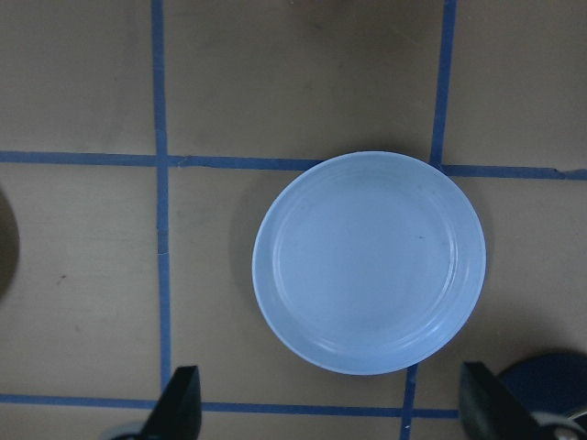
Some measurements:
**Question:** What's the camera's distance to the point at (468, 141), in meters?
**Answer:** Roughly 0.370 meters

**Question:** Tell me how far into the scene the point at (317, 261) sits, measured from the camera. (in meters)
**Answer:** Roughly 0.388 meters

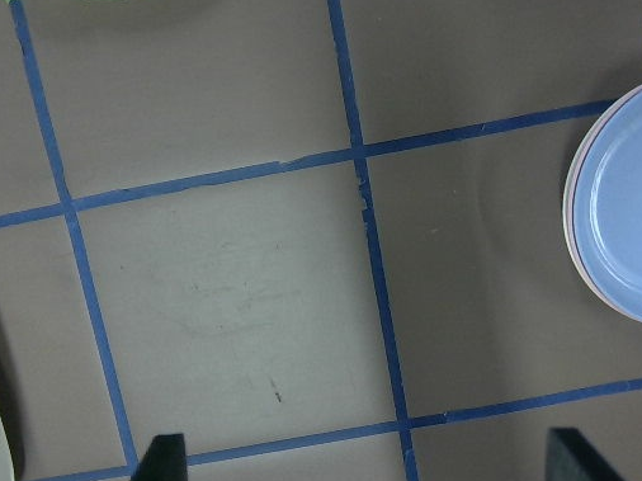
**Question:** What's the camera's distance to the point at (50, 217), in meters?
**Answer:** Roughly 0.486 meters

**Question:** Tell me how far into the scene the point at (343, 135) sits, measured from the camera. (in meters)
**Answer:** Roughly 0.473 meters

